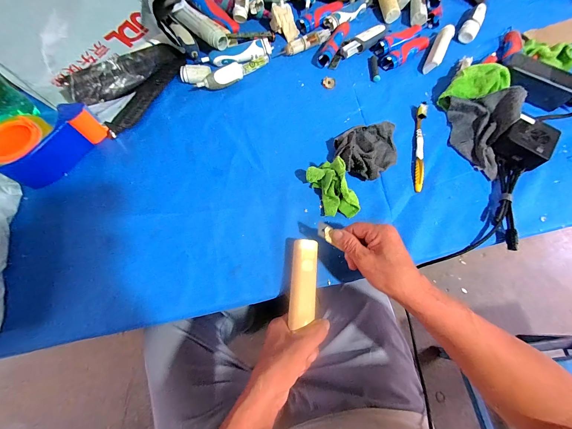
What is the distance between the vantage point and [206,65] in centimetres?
47.9

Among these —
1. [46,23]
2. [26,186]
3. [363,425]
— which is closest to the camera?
[363,425]

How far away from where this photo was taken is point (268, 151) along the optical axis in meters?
0.438

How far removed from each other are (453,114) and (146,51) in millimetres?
607

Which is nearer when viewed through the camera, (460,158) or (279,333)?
(279,333)

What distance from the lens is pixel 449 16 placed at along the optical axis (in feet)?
1.958

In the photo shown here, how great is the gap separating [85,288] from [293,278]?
0.300 metres

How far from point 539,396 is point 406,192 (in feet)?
0.925

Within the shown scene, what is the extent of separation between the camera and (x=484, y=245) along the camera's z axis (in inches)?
15.77

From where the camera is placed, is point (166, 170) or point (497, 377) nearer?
point (497, 377)

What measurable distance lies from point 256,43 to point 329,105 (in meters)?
0.200

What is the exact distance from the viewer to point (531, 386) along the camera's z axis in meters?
0.251

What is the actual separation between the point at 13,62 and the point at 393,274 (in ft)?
2.439

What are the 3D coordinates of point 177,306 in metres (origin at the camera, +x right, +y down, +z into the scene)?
(-0.154, 0.131, 0.345)

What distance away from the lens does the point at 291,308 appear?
32.5 centimetres

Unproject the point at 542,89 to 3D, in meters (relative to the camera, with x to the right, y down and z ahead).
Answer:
(0.496, -0.243, 0.470)

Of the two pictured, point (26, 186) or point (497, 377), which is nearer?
point (497, 377)

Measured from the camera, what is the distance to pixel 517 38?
530 millimetres

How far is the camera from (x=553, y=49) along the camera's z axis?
51.9 cm

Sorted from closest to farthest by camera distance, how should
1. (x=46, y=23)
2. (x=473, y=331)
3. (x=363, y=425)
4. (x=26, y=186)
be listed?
(x=473, y=331), (x=363, y=425), (x=26, y=186), (x=46, y=23)

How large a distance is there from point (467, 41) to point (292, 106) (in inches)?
16.97

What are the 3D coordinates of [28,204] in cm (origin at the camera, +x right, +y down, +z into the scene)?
(-40.5, -1.6, 38.1)

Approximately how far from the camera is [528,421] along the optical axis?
0.260 m
